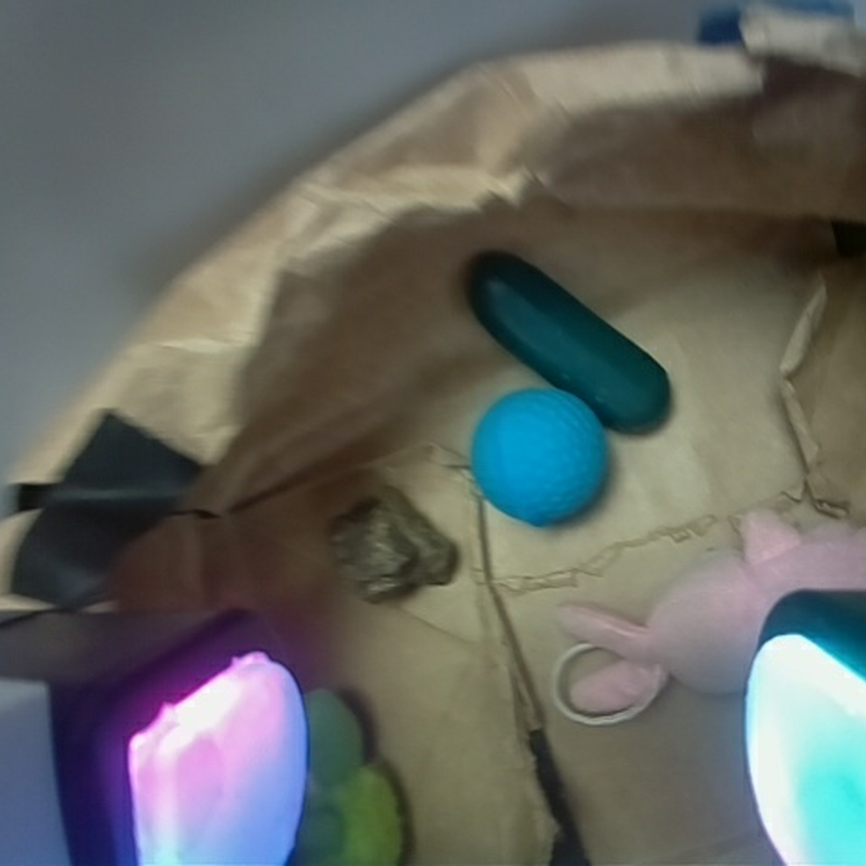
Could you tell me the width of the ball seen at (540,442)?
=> The width across the ball seen at (540,442) works out to 3.9 cm.
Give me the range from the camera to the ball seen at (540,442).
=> The camera is separated from the ball seen at (540,442) by 16.9 cm.
